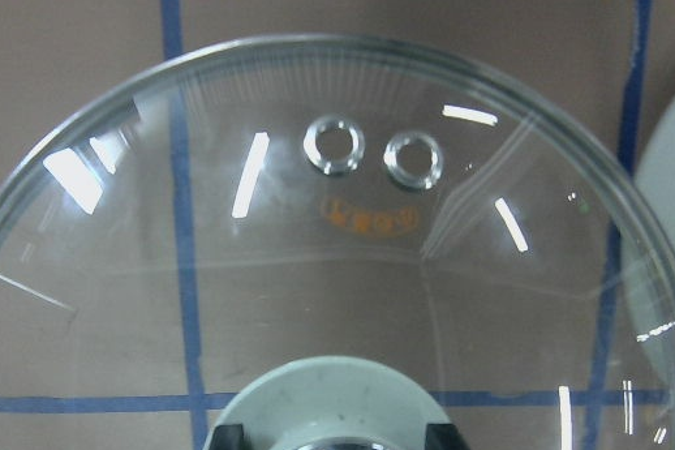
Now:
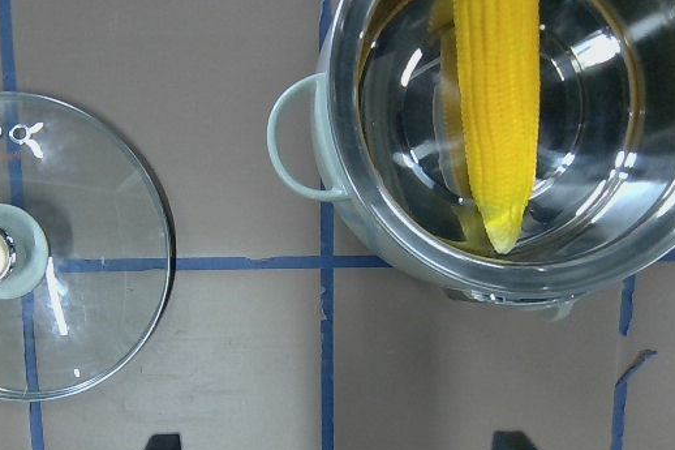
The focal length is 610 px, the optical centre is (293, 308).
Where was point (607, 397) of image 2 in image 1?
out of view
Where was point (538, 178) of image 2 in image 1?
out of view
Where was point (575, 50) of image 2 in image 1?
out of view
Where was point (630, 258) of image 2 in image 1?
out of view
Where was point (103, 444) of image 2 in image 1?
out of view
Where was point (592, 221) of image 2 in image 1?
out of view
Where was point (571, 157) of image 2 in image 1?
out of view
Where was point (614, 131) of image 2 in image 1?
out of view
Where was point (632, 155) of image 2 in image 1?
out of view
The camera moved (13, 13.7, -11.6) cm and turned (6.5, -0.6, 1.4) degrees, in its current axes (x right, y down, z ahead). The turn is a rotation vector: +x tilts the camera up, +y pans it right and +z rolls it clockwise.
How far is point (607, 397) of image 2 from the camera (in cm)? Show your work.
In image 1: out of view, so can't triangulate
Depth by eye ≈ 49.6 cm
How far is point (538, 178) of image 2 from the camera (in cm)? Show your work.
In image 1: out of view, so can't triangulate
Depth by eye ≈ 43.8 cm
